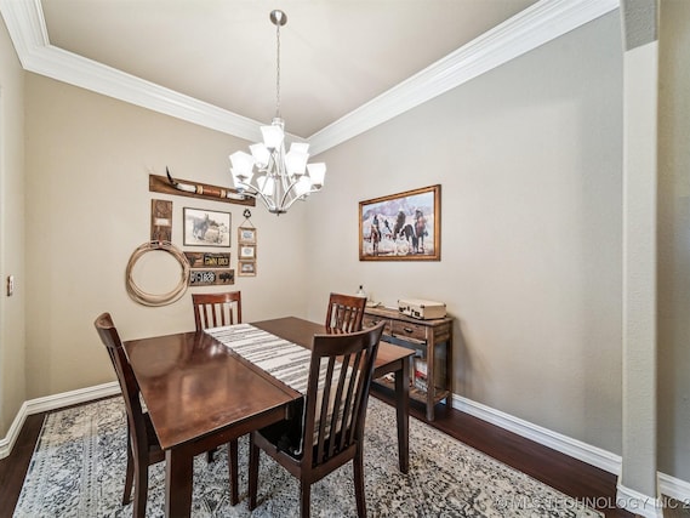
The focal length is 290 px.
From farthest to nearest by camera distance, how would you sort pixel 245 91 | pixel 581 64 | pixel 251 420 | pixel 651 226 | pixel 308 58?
pixel 245 91, pixel 308 58, pixel 581 64, pixel 651 226, pixel 251 420

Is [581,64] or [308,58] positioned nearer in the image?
[581,64]

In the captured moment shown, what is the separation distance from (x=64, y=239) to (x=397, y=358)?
2.81 metres

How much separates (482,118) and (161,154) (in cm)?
294

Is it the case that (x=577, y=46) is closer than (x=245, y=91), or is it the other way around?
(x=577, y=46)

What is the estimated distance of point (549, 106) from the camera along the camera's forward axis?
203 cm

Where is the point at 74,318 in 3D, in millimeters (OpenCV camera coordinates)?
(-2318, 509, 2368)

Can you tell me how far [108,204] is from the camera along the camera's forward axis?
2521mm

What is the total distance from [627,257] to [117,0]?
3.32 metres

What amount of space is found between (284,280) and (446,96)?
2701mm

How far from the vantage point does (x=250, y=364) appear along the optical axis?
59.8 inches

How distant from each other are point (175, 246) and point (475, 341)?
2.93 m

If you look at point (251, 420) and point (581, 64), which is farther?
point (581, 64)

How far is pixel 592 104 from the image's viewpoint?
1.87 meters

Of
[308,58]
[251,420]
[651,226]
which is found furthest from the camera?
[308,58]

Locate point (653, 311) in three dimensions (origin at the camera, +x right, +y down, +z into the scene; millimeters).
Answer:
(1454, 249, 1473)

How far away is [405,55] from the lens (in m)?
2.38

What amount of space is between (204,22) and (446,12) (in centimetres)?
165

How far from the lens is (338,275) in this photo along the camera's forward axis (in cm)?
354

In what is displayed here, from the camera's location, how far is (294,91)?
2.82m

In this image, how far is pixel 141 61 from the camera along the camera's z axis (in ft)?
7.73

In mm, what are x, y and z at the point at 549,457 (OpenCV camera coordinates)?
(1280, 1255, 1917)

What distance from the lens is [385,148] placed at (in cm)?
305
